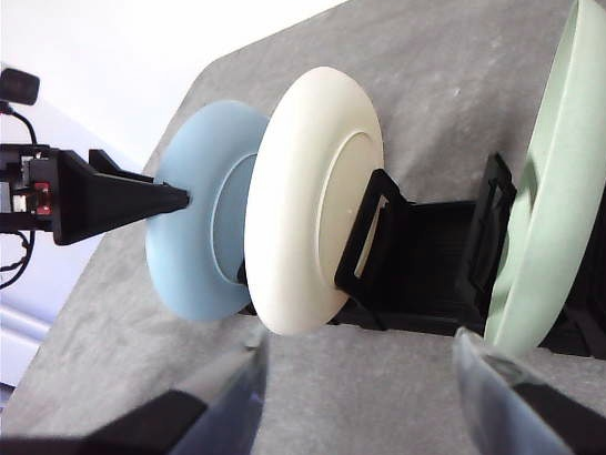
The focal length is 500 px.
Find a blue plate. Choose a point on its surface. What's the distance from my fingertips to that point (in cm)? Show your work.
Where the fingertips would meet: pixel (363, 343), depth ≈ 13.4 cm
Blue plate: pixel (195, 242), depth ≈ 38.8 cm
Ahead = object depth - fingertip depth = 38.8 - 13.4 = 25.4 cm
Right of the fingertips ≈ -13.0 cm
Down from the fingertips ≈ -2.9 cm
Straight-line distance = √(ahead² + right² + down²) = √(25.4² + (-13.0)² + (-2.9)²) = 28.7 cm
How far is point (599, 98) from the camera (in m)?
0.193
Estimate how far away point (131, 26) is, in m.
0.945
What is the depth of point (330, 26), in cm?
77.3
